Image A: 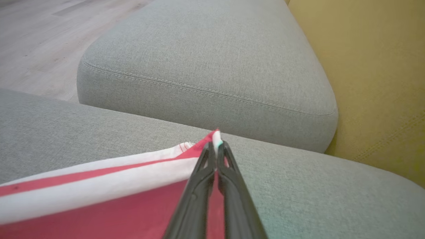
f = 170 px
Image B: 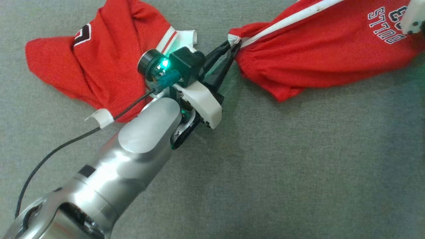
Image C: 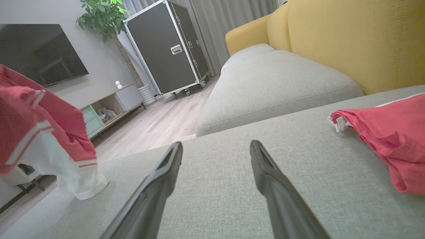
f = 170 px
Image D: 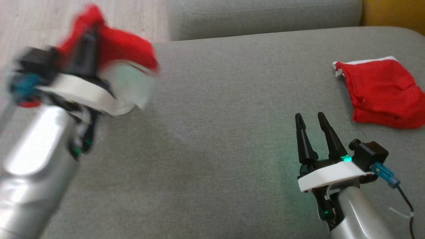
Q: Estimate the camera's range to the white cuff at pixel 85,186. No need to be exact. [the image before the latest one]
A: 0.32 meters.
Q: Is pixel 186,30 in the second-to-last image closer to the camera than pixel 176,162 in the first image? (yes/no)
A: No.
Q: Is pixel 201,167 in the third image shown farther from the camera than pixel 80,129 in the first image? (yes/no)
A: Yes.
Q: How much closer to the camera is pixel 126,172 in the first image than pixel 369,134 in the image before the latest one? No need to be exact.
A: 0.04 meters.
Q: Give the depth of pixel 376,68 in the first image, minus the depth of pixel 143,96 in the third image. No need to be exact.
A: -2.88 meters.
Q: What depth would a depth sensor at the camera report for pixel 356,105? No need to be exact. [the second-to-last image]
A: 0.31 meters.
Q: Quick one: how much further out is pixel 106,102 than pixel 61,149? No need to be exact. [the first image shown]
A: 0.17 meters.
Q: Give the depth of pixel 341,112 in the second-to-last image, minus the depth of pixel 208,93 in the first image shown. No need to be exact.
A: -0.09 meters.
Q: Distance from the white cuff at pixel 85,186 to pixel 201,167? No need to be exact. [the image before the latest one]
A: 0.24 meters.
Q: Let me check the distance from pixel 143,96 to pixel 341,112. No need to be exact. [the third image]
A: 3.33 meters.
